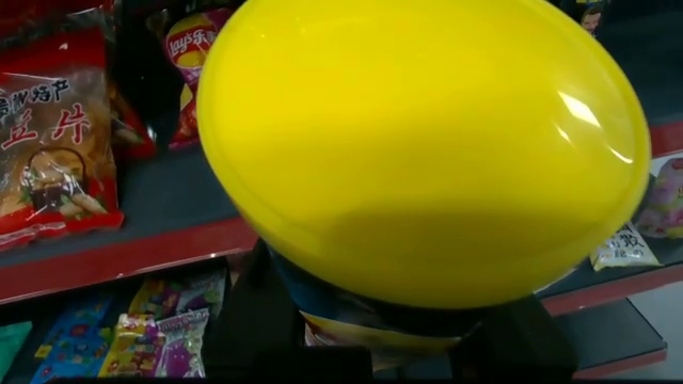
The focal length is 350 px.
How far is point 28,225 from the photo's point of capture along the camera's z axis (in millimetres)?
375

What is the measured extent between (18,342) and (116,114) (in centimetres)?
65.0

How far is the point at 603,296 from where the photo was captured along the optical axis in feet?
2.399

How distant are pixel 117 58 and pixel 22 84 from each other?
0.424 feet

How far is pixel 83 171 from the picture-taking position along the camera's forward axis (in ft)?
1.256

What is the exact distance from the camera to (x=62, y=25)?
0.456 m

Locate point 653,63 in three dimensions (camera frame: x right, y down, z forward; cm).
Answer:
(45.2, -19.5, 50.1)

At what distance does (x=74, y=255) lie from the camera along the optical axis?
36.6cm

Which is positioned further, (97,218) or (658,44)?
(658,44)

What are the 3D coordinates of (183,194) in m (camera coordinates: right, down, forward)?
(-0.190, -0.003, 0.413)

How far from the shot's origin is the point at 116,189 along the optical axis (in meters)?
0.437

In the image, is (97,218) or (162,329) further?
(162,329)

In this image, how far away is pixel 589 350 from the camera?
98.4cm

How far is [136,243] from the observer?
36.5cm

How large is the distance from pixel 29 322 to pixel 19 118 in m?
0.633

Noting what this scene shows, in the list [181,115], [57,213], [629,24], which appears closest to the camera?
[57,213]

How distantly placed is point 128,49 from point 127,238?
1.058ft
